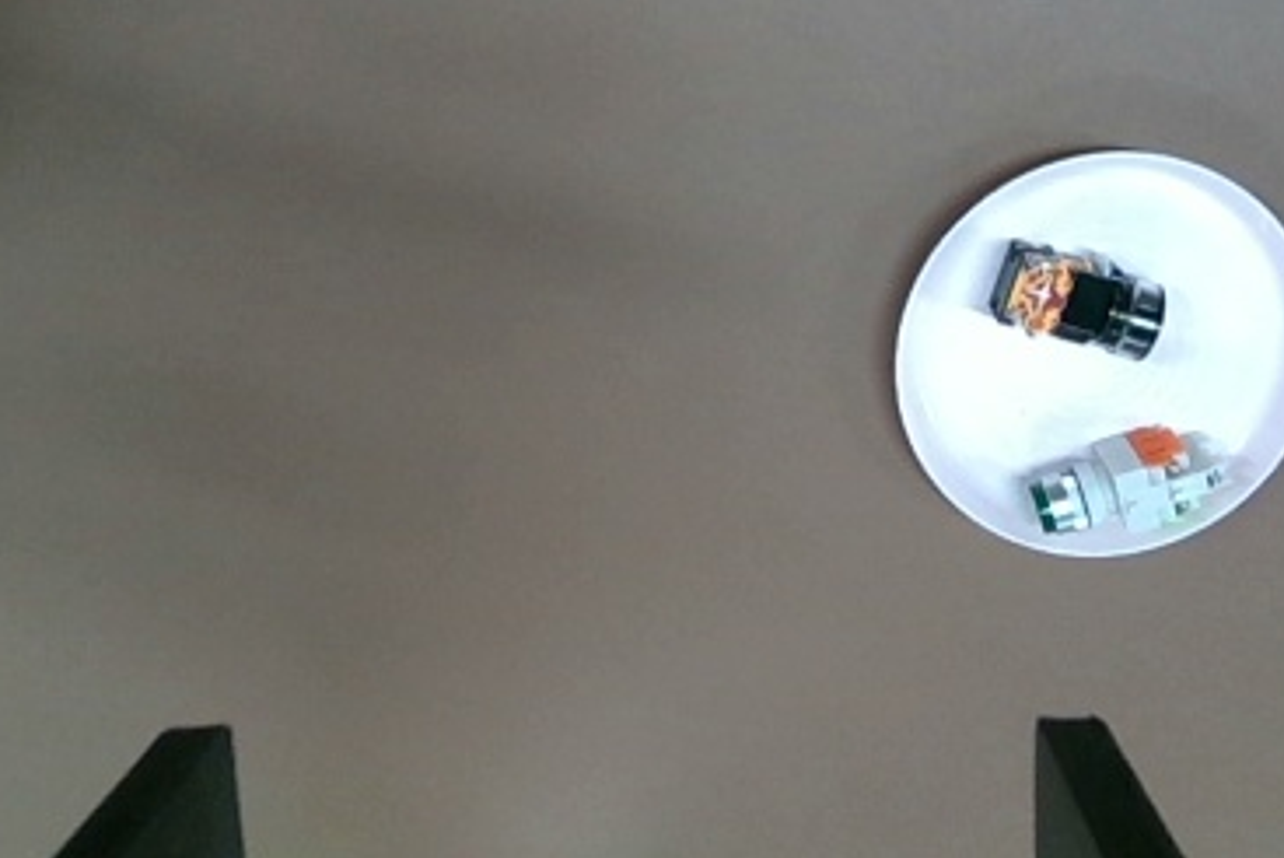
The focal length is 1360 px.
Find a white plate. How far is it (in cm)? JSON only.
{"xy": [991, 397], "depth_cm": 60.5}
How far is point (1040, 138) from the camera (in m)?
0.581
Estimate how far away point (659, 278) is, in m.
0.596
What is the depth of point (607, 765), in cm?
65.7
